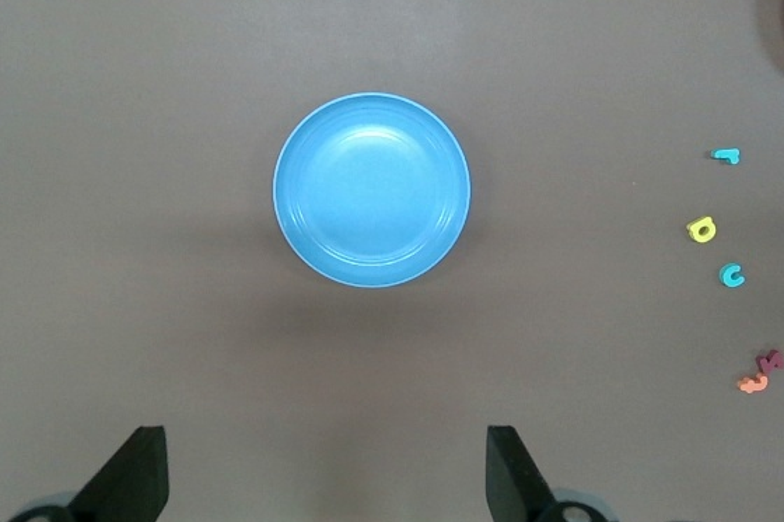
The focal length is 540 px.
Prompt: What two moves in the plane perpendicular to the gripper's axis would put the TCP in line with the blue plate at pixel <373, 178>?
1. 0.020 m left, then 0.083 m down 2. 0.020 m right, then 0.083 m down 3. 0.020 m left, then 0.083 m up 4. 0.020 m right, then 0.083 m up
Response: 4

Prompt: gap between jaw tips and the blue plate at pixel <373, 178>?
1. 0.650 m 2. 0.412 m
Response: 2

